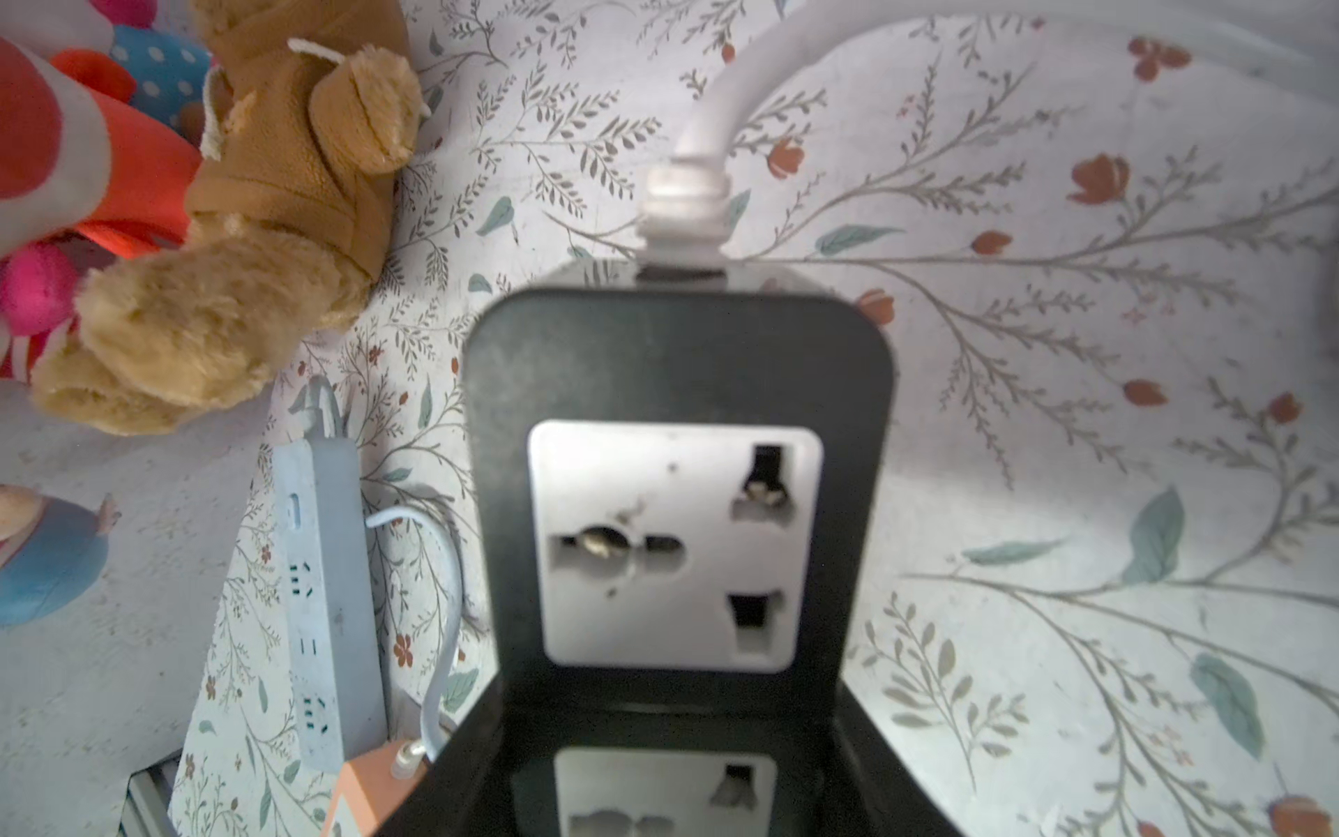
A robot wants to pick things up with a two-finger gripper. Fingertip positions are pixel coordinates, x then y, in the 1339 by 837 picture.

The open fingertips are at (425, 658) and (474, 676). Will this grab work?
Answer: Yes

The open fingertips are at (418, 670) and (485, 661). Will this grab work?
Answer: Yes

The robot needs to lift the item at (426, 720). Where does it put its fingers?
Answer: [[426, 654], [462, 700]]

